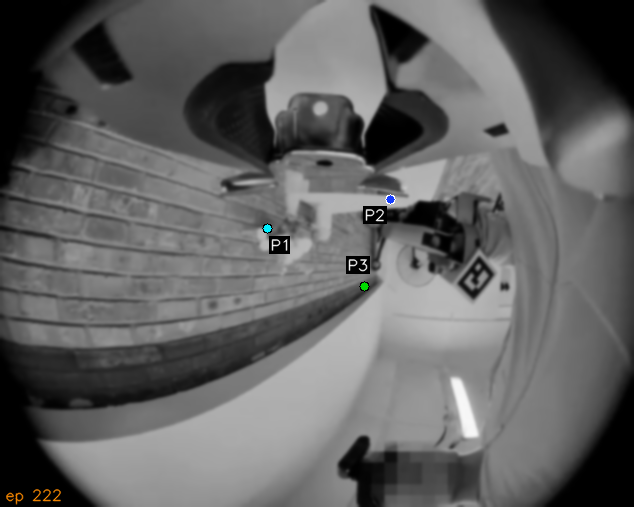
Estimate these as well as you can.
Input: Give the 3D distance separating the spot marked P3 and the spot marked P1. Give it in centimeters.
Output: About 173.4 cm.
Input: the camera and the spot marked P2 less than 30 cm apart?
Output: No.
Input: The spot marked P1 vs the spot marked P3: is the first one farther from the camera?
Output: No.
